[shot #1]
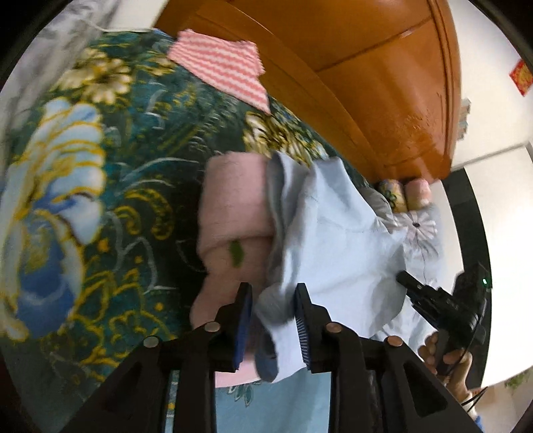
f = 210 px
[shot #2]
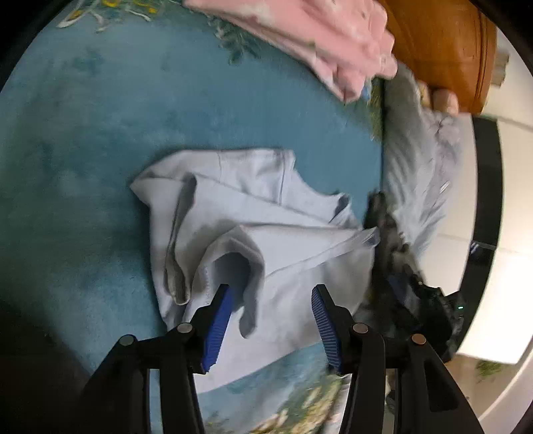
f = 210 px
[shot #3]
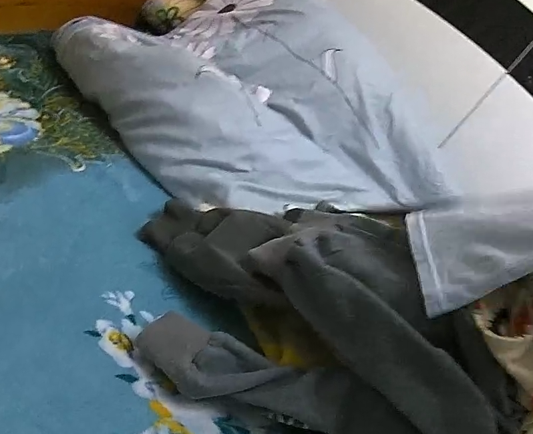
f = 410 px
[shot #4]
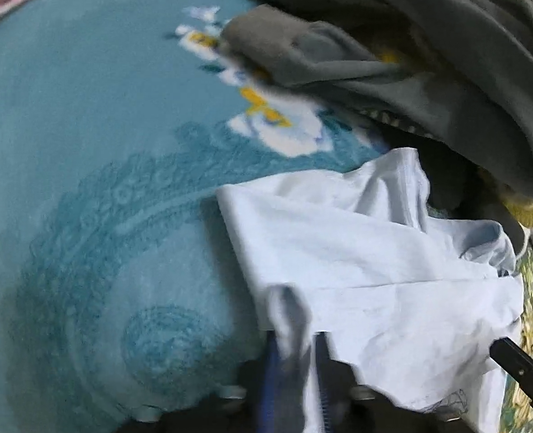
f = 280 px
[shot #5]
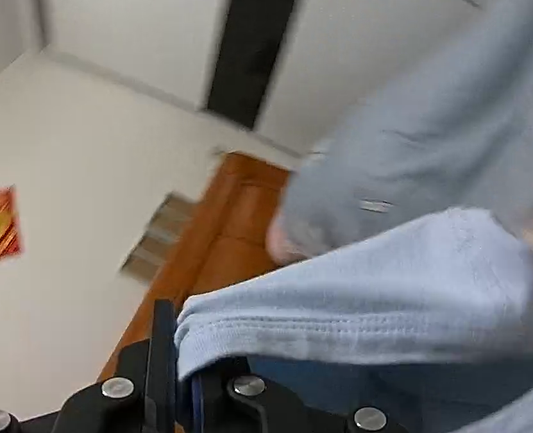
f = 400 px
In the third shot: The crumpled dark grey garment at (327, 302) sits 34.3 centimeters from the camera.
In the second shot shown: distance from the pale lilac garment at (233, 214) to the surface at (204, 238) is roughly 3.3 centimeters
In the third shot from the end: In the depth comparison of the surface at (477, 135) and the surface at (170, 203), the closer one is the surface at (170, 203).
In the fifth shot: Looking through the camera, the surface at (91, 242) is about 147.8 centimeters away.
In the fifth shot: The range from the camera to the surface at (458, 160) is 78.5 centimeters.
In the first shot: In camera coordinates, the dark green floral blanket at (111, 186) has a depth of 14.0 centimeters.
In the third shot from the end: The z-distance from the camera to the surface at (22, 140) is 50.6 centimeters.
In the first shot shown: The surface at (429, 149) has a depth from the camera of 78.5 centimeters.
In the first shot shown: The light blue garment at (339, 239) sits 19.3 centimeters from the camera.
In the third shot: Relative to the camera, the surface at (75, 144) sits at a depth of 55.7 centimeters.
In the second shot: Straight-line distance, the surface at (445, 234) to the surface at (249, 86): 183.9 centimeters.
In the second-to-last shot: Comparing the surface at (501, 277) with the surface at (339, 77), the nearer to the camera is the surface at (339, 77).
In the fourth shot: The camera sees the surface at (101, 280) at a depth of 12.3 centimeters.
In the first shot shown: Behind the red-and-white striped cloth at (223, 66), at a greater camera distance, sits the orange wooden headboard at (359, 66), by 7.1 centimeters.
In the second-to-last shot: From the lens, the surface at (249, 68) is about 20.5 centimeters away.
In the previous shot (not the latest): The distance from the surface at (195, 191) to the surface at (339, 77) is 13.3 centimeters.
